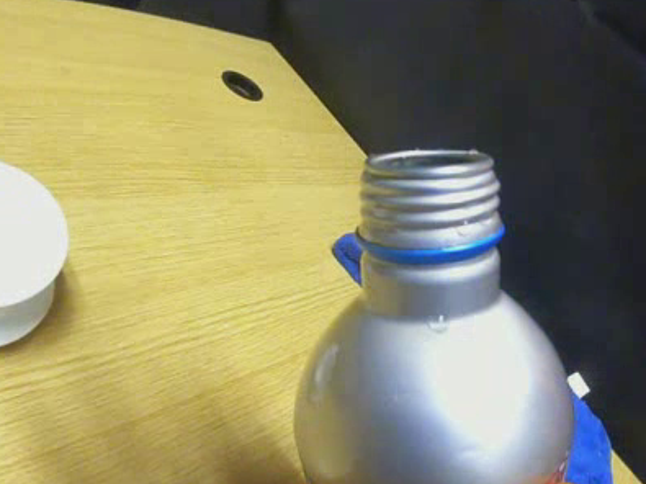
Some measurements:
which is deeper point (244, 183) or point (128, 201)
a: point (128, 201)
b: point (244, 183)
b
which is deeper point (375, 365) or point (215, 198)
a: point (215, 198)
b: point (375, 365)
a
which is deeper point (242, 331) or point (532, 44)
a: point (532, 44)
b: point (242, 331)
a
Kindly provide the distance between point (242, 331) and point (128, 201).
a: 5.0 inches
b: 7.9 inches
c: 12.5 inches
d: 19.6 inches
a
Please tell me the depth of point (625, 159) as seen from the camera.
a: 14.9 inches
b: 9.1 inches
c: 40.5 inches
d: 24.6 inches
a
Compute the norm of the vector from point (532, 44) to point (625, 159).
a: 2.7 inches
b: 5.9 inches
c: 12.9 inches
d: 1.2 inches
b
